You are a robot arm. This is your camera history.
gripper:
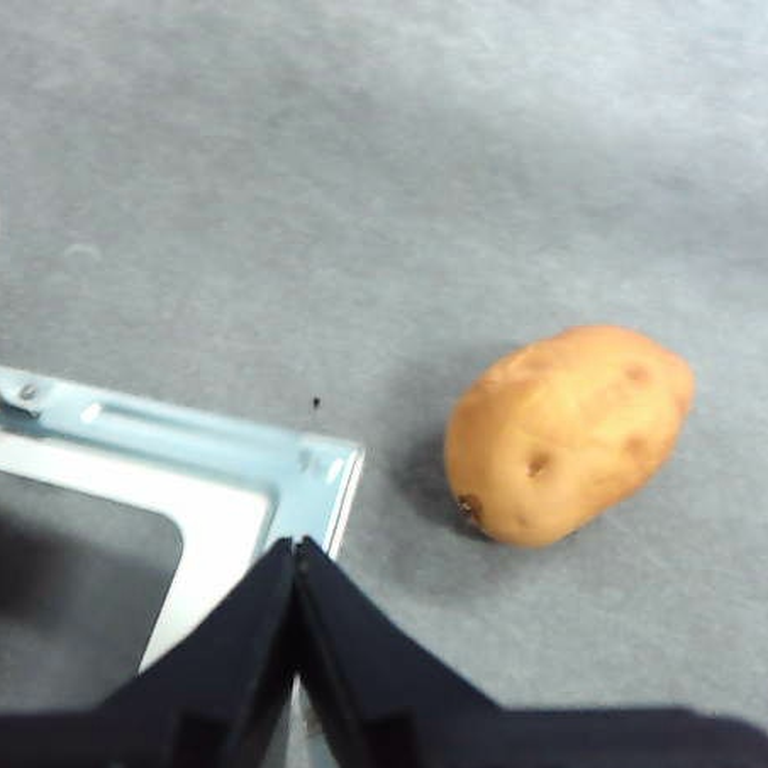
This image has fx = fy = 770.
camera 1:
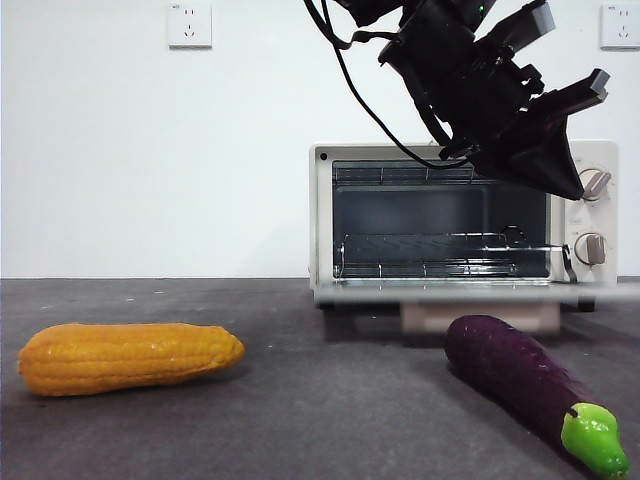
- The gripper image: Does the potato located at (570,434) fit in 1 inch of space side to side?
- Nope.
